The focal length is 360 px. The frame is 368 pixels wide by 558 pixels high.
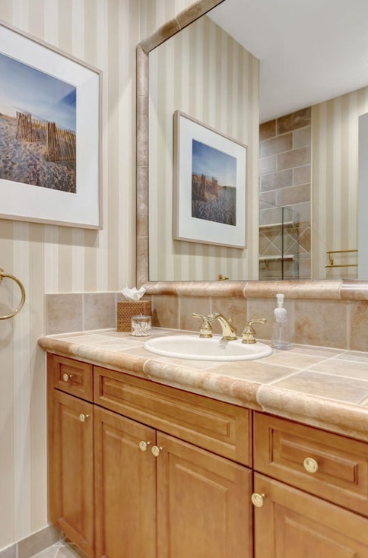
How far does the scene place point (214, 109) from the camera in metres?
1.64

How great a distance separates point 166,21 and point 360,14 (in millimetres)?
930

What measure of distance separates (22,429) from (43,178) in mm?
1012

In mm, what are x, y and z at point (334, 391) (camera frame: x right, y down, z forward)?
(298, 227, 721)

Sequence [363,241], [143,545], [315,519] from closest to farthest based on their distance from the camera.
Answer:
1. [315,519]
2. [143,545]
3. [363,241]

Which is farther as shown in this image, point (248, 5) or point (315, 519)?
point (248, 5)

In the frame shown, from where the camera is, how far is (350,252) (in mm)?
1201

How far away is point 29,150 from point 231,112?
32.4 inches

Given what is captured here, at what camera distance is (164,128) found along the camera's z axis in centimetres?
182

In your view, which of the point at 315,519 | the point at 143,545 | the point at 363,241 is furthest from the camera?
the point at 363,241

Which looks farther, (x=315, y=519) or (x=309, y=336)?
(x=309, y=336)

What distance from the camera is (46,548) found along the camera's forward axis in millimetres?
1399

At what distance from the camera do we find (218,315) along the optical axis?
4.41 feet

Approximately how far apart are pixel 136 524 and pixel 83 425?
379 millimetres

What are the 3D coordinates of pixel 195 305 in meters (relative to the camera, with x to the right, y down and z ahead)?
(0.05, 0.12, 1.61)

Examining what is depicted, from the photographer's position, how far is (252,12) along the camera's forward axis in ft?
4.90

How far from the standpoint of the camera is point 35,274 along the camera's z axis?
1.44 meters

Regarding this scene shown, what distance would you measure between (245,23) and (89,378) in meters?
1.47

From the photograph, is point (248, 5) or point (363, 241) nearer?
point (363, 241)

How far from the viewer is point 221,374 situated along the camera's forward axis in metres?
0.85

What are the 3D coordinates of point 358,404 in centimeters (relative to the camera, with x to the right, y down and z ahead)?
(31, 22, 64)

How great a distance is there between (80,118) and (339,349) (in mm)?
1401

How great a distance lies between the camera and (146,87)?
189 centimetres
